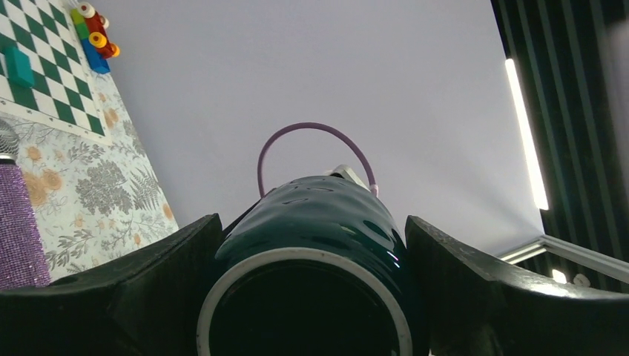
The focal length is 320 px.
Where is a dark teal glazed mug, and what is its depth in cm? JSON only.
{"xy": [315, 294], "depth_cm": 9.5}
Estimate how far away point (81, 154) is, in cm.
51.0
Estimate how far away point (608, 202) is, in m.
1.969
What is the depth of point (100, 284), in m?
0.068
